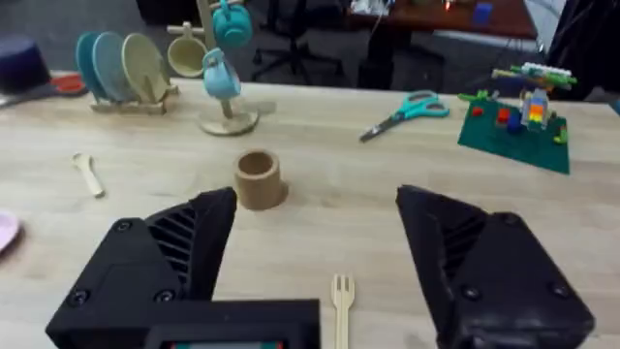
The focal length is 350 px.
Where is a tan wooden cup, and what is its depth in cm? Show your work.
Position in the image: (258, 180)
Edge pixels: (250, 151), (268, 208)
Size in the image = sqrt((268 - 250)^2 + (208 - 151)^2) = 60 px
Real size: about 7.8 cm
Distance from the camera = focal length * real size / size in the image = 350 * 7.8 / 60 = 45.5 cm
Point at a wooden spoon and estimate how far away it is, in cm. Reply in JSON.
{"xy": [87, 173], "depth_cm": 50.7}
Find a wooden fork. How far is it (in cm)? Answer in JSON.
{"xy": [341, 296], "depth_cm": 37.6}
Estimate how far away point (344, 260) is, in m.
0.411
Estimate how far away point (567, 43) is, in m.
1.936
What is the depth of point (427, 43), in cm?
289.2
